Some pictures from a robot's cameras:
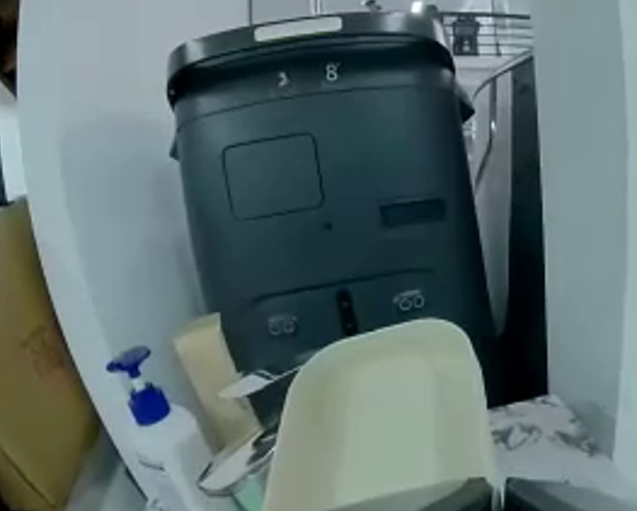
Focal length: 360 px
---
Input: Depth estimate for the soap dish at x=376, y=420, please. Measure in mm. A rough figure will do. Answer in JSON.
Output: {"answer_mm": 138}
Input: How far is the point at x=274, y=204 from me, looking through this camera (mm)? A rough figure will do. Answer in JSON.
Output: {"answer_mm": 660}
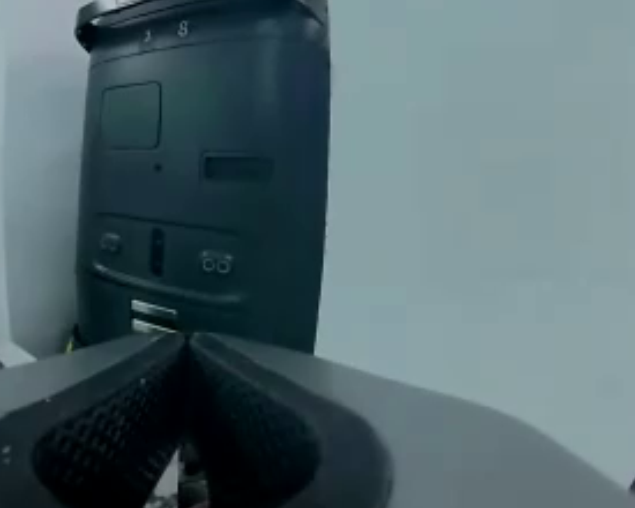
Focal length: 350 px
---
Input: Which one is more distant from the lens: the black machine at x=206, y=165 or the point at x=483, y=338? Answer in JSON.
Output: {"answer": "black machine at x=206, y=165"}
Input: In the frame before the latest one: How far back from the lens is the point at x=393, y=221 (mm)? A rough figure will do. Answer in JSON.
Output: {"answer_mm": 636}
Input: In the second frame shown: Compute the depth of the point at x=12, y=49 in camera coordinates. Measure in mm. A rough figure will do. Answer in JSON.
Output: {"answer_mm": 490}
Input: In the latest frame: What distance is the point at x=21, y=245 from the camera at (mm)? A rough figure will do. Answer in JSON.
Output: {"answer_mm": 652}
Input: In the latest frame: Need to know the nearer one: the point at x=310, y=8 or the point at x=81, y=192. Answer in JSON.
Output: {"answer": "point at x=310, y=8"}
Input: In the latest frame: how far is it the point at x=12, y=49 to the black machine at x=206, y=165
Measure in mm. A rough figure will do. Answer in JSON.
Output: {"answer_mm": 582}
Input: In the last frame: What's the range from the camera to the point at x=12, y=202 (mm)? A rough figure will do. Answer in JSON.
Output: {"answer_mm": 600}
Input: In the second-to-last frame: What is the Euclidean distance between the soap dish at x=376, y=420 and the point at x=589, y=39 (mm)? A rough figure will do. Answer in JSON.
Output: {"answer_mm": 446}
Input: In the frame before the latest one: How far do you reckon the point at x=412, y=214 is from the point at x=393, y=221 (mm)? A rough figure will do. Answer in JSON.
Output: {"answer_mm": 36}
